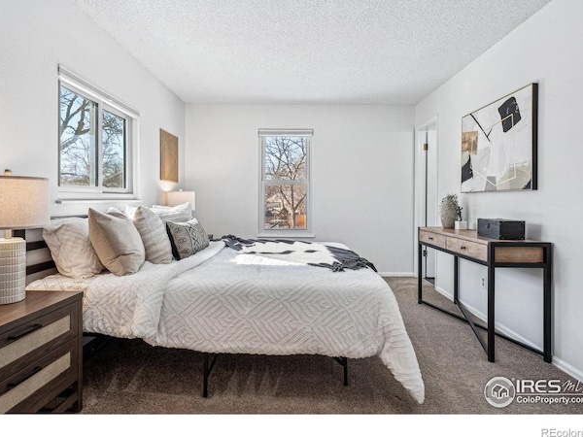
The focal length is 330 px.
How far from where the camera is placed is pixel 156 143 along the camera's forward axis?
12.6ft

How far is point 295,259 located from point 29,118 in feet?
6.38

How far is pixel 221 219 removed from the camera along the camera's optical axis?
190 inches

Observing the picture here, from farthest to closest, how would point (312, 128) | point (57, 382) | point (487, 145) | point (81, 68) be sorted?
point (312, 128), point (487, 145), point (81, 68), point (57, 382)

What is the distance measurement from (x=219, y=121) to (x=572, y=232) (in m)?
4.15

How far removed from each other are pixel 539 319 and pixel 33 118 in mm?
3677

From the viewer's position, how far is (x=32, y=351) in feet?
4.72

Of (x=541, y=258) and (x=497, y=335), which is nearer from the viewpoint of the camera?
(x=541, y=258)

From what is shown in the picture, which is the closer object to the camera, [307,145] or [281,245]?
[281,245]

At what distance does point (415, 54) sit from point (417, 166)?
1.81m

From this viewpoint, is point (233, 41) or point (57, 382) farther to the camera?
point (233, 41)

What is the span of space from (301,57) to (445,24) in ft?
4.21

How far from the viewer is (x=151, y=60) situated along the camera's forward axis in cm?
334

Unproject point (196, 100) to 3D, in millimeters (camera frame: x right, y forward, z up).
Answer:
(-1317, 4633, 1641)

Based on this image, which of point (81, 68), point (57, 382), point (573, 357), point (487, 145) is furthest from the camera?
point (487, 145)

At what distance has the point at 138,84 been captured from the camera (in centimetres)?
338

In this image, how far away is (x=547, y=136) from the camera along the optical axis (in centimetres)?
234

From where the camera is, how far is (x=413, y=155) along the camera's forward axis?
4749 millimetres

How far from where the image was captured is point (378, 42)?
2937mm

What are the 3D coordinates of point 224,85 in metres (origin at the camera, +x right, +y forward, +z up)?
(-0.81, 4.05, 1.61)

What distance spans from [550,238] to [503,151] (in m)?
0.85

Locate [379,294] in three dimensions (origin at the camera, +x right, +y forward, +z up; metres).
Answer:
(0.48, 1.82, -0.42)

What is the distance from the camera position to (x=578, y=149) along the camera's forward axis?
2084mm
